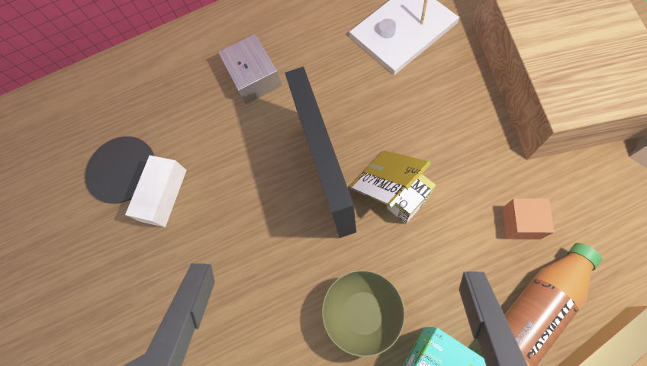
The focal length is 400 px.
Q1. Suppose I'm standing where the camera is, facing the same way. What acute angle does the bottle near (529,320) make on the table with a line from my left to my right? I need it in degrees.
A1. 46°.

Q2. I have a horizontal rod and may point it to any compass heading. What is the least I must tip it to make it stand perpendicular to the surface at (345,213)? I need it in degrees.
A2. 0°.

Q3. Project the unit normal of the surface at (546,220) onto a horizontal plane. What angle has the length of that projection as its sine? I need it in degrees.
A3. 0°.

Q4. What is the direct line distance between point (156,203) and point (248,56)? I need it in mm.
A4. 237 mm.

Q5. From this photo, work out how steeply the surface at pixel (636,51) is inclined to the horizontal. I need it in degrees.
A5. 0°.

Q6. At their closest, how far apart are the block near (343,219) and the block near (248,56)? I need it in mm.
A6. 70 mm.

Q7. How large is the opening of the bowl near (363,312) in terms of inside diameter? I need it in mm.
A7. 85 mm.

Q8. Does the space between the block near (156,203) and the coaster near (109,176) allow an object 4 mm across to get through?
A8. Yes.

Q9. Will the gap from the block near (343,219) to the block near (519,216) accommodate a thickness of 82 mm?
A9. Yes.

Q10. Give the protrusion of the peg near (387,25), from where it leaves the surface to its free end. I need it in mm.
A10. 14 mm.

